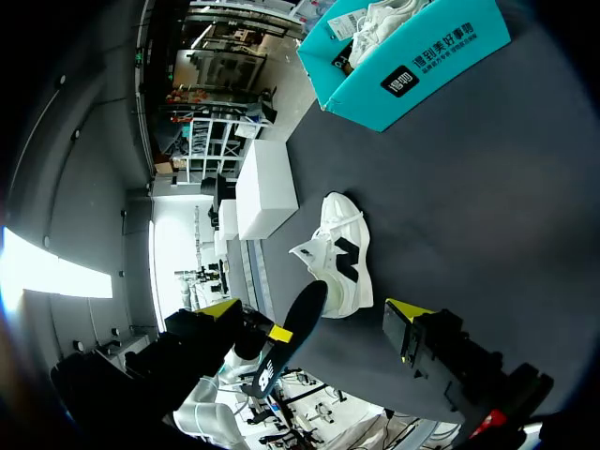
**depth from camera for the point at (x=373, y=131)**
Maybe 38.8 cm.

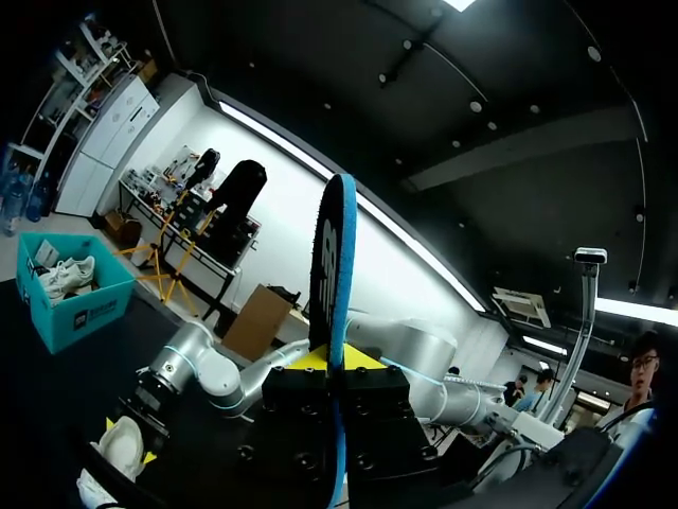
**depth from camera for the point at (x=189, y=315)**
Maybe 218.3 cm.

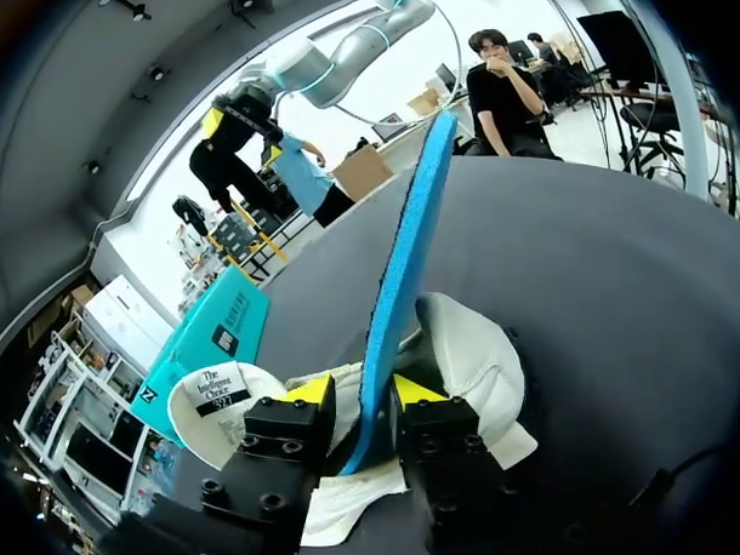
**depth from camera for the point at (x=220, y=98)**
Maybe 24.0 cm.

